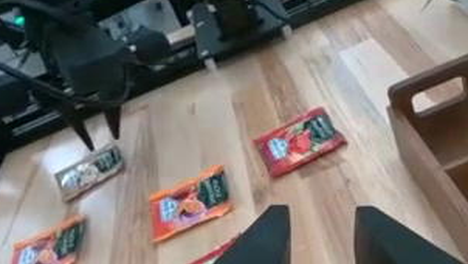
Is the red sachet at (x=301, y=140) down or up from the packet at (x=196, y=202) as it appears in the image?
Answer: up
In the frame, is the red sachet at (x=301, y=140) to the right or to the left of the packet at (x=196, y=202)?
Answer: right
